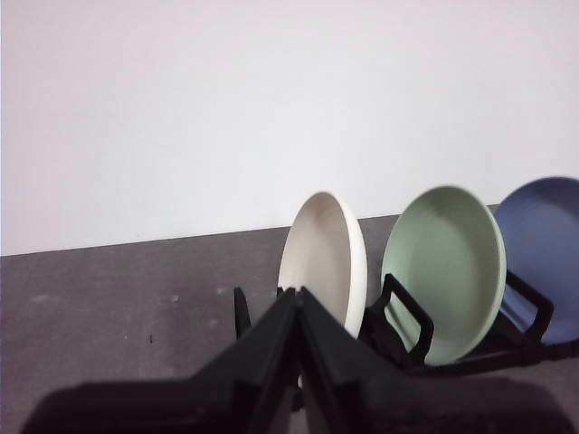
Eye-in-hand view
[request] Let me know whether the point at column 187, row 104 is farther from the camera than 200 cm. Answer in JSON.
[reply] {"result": false}
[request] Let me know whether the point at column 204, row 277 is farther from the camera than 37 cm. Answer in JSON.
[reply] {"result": true}
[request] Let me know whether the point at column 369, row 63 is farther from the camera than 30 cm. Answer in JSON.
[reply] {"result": true}
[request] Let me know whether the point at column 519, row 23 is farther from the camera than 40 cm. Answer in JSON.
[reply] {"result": true}
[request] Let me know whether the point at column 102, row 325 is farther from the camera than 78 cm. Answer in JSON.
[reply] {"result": false}
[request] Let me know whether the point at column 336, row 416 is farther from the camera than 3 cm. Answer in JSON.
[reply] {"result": true}
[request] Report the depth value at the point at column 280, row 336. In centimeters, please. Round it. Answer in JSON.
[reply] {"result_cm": 10}
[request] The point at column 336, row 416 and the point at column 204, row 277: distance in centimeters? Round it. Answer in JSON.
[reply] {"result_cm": 59}
